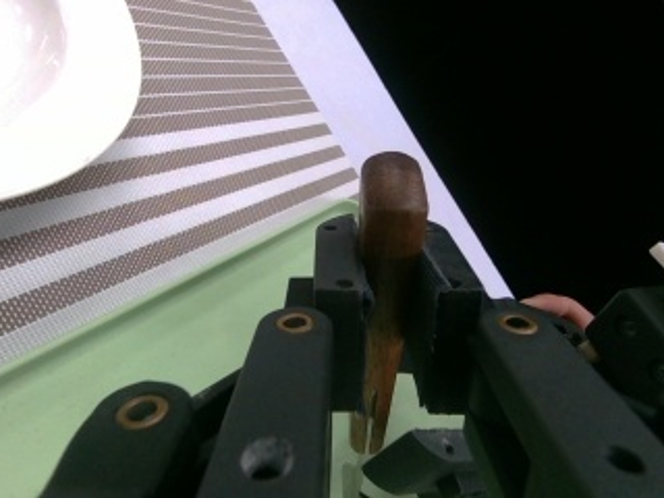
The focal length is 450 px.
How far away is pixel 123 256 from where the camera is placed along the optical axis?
20.7cm

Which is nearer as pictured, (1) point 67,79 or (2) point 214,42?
(1) point 67,79

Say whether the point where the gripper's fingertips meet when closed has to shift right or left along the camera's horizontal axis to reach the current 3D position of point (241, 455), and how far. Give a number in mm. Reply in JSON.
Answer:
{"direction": "left", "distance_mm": 20}

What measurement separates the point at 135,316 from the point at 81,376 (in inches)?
1.28

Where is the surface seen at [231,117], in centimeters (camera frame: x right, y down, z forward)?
(-6.9, -9.0, 30.9)

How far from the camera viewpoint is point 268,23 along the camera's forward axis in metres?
0.40

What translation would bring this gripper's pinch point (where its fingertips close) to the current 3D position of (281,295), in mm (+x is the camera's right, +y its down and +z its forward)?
(-40, 25, 153)

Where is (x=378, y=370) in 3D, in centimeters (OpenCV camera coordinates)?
(1.1, 2.8, 10.3)

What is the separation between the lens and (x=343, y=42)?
1.655 feet

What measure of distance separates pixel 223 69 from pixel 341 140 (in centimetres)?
12.3

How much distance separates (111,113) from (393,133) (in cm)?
34.8

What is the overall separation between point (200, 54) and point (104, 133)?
0.15 meters

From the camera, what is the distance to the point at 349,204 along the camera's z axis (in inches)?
13.60

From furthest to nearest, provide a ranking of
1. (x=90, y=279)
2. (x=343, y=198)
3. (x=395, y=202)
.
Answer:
(x=343, y=198) > (x=90, y=279) > (x=395, y=202)

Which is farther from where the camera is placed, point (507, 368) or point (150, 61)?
point (150, 61)

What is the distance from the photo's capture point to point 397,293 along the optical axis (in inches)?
3.67

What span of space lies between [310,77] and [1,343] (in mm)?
333

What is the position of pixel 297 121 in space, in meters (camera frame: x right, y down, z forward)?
(-0.028, -0.104, 0.368)

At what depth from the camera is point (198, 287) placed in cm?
22.4

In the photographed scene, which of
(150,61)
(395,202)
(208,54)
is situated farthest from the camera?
(208,54)

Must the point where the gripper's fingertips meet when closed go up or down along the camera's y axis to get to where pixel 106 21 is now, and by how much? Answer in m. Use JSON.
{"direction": "up", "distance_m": 0.112}

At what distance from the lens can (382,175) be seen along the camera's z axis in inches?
3.53

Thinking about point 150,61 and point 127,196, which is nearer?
point 127,196

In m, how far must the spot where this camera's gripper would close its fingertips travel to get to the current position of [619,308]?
0.13

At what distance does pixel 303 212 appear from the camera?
32.2 cm

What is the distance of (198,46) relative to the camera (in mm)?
316

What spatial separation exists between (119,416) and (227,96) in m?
0.29
